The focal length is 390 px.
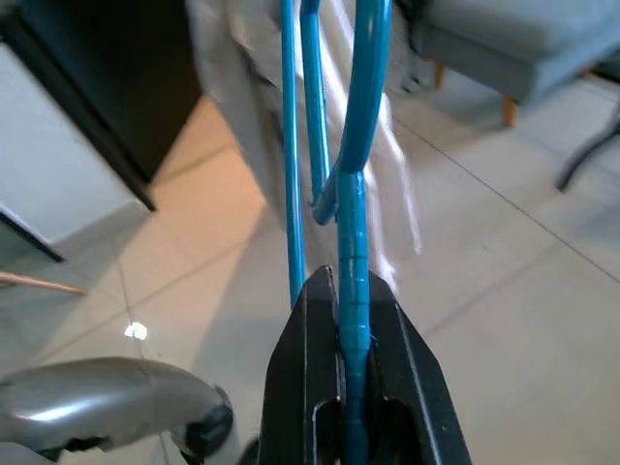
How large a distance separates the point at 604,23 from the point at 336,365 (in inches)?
52.00

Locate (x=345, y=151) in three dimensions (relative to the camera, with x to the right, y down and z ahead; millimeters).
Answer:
(7, -15, 78)

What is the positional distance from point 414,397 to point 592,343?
1.023 metres

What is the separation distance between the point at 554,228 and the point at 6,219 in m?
1.523

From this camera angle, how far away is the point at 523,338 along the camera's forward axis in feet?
2.917

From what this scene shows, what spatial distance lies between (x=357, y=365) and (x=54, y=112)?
3.960ft

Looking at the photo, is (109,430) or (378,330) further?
(109,430)

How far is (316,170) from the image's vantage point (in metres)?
0.139

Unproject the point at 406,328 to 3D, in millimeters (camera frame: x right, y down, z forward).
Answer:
(19, 20, 78)

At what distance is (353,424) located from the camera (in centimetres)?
6.8

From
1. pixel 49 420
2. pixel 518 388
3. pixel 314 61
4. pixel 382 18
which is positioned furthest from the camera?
pixel 518 388

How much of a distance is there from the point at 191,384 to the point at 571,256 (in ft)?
3.035

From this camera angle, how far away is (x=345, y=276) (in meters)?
0.075

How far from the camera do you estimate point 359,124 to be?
7.2cm

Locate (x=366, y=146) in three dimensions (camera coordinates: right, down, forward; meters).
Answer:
(0.011, -0.016, 0.077)

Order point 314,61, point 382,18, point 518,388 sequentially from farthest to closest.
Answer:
point 518,388 → point 314,61 → point 382,18

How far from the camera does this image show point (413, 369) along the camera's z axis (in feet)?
0.226

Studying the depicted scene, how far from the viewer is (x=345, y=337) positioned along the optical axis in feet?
0.237

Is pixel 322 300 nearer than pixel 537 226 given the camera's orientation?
Yes

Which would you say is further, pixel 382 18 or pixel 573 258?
pixel 573 258

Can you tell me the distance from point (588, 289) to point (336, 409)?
1.079m

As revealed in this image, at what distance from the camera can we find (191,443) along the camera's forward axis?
60.4 cm

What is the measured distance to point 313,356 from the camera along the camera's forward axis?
6.9 cm
